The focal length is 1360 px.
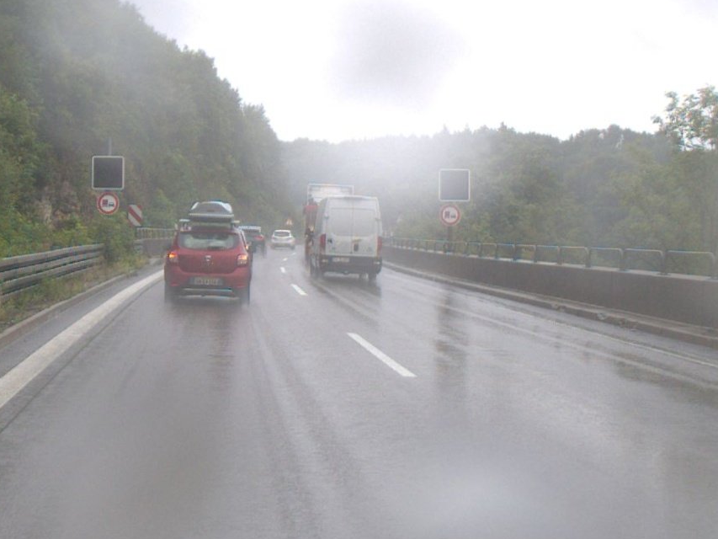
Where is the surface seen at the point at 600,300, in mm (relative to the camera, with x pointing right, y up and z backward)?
(4822, -569, -27771)

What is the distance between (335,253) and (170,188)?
25.3ft

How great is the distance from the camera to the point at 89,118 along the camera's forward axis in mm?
45661

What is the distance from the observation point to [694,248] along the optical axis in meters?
42.3

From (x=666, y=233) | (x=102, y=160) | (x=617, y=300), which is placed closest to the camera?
(x=617, y=300)

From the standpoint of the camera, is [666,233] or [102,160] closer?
[666,233]

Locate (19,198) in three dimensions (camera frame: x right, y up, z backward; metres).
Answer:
(-9.51, 1.90, -37.51)

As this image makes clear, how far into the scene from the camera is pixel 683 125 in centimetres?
4452

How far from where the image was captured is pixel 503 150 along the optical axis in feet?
158

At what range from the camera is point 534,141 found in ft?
157

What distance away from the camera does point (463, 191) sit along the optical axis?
48487 millimetres

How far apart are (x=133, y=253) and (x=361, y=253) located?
774 centimetres

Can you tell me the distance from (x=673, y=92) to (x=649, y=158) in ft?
7.28

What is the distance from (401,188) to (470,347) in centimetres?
589

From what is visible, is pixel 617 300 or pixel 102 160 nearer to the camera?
pixel 617 300

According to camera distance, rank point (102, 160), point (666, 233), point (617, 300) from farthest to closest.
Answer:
point (102, 160) > point (666, 233) > point (617, 300)

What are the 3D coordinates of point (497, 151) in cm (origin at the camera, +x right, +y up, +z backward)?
(487, 399, -4832)

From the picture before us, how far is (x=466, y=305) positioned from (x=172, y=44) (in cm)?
1351

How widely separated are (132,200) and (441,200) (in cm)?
1090

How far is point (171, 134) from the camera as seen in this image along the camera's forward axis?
46.2m

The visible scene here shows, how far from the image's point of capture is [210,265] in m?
25.6

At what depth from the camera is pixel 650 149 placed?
44844 millimetres

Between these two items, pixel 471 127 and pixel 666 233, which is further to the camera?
pixel 471 127
